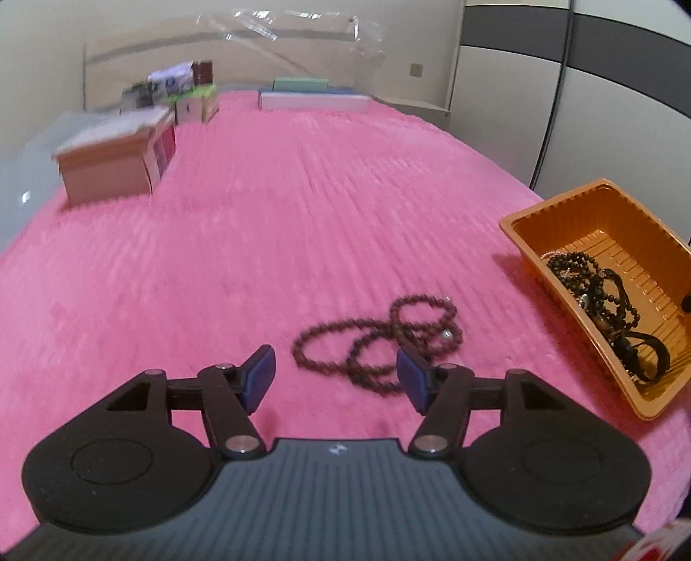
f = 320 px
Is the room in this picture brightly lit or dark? Brightly lit
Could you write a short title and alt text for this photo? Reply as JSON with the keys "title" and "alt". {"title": "Beads on Pink Cloth", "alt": "A black gripper in front of a string of dark brown beads on a pink cloth, with an orange-brown tray to the right."}
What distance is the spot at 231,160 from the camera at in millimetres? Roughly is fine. That's 507 mm.
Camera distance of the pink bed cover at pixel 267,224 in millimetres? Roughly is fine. Somewhere near 349 mm.
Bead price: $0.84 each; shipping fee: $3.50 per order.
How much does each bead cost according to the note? Each bead costs $0.84.
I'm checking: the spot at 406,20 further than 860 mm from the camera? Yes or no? Yes.
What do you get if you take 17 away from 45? 28
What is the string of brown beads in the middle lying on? The string of brown beads is lying on a pink cloth.
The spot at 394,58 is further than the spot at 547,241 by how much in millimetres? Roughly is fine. 1294 mm.
